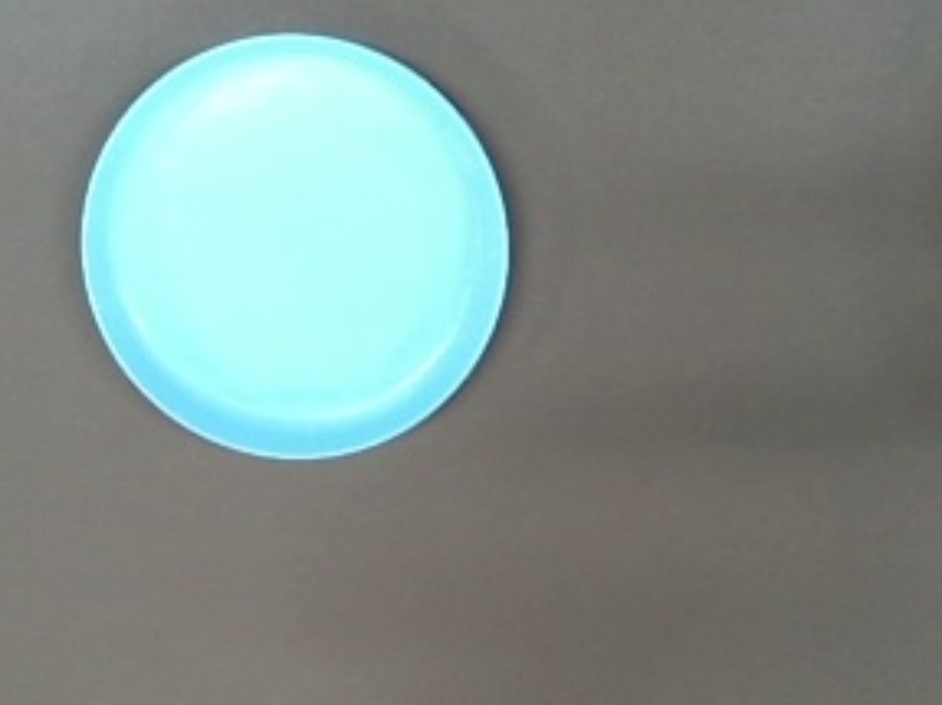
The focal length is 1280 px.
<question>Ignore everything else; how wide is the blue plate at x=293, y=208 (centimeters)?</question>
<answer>18.5 centimeters</answer>
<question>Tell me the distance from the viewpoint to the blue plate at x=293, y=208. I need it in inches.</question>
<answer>22.1 inches</answer>
